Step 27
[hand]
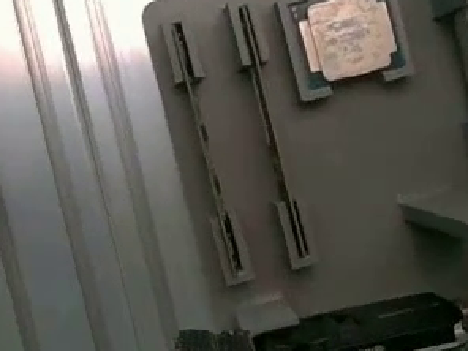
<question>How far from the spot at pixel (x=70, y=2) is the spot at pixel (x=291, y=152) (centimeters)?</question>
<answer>15.2</answer>
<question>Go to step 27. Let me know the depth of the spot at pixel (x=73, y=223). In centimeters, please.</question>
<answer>34.9</answer>
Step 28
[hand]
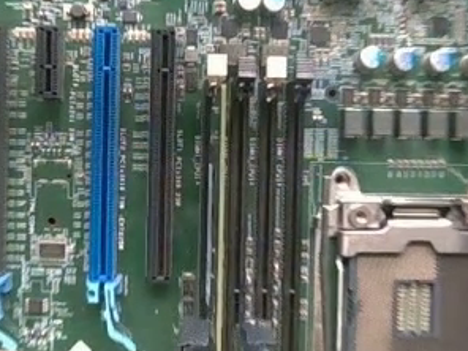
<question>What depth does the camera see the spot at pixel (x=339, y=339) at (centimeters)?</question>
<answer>23.9</answer>
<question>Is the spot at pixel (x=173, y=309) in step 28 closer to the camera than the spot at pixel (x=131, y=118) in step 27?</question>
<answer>Yes</answer>
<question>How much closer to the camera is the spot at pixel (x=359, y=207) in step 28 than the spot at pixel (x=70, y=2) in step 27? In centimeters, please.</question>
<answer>11.1</answer>
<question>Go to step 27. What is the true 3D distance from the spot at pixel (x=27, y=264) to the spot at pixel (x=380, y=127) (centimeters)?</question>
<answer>21.4</answer>
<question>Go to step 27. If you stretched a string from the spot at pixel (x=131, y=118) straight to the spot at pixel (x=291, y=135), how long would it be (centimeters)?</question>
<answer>9.1</answer>
